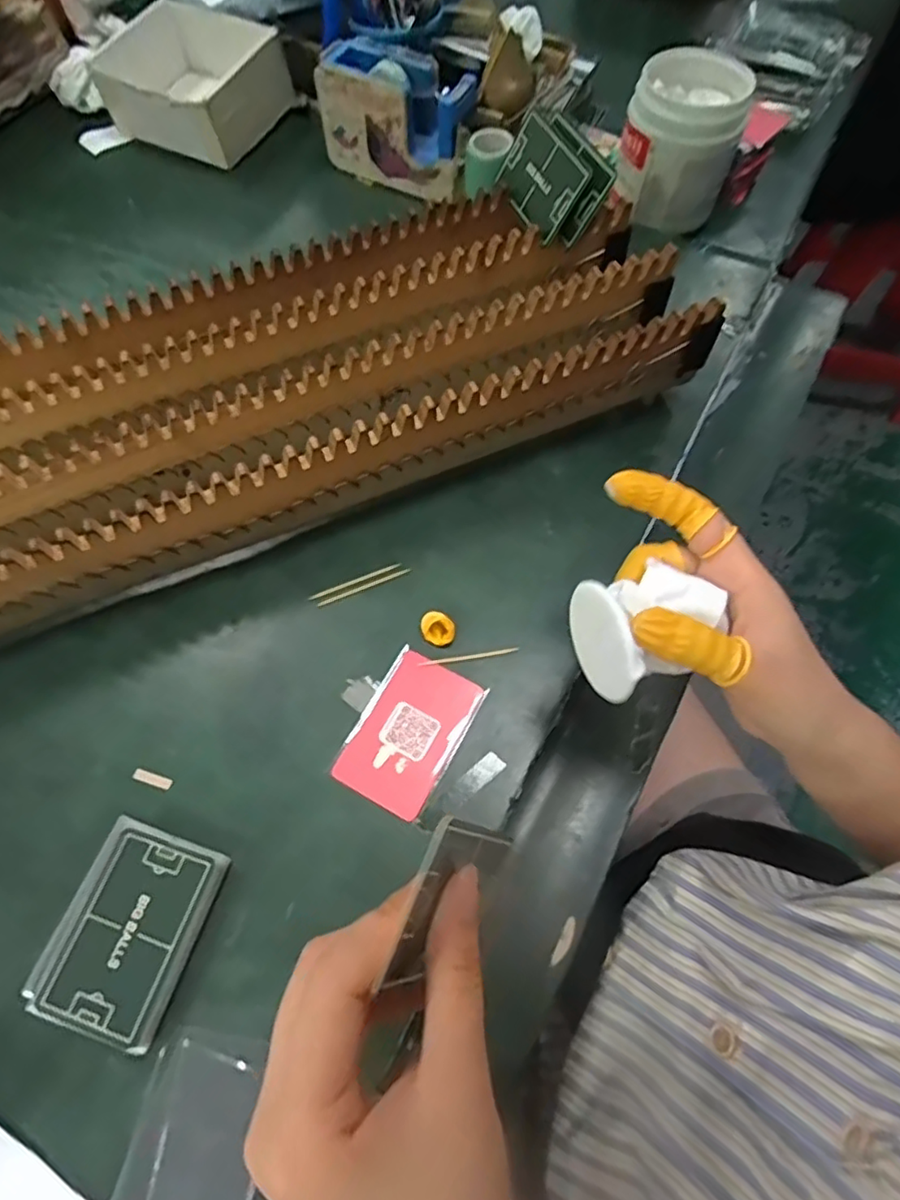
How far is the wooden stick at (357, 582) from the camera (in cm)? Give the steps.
Endpoints: (309, 599), (401, 564)
Real size: about 6.2 cm
Size in the image = sqrt((401 - 309)^2 + (599 - 564)^2) = 98 px
Focal length: about 620 px
Distance from the camera = focal length * real size / size in the image = 620 * 6.2 / 98 = 39.2 cm
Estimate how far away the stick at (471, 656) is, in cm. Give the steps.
Endpoints: (426, 663), (518, 650)
Real size: about 5.6 cm
Size in the image = sqrt((518 - 426)^2 + (663 - 650)^2) = 93 px
Distance from the camera = focal length * real size / size in the image = 620 * 5.6 / 93 = 37.3 cm
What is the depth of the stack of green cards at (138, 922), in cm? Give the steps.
Endpoints: (167, 832), (77, 1033)
Real size: about 10.9 cm
Size in the image = sqrt((167 - 77)^2 + (1033 - 832)^2) = 220 px
Distance from the camera = focal length * real size / size in the image = 620 * 10.9 / 220 = 30.7 cm
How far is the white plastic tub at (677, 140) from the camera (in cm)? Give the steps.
Endpoints: (710, 49), (646, 229)
Real size: about 16.4 cm
Size in the image = sqrt((710 - 646)^2 + (229 - 49)^2) = 191 px
Distance from the camera = focal length * real size / size in the image = 620 * 16.4 / 191 = 53.2 cm
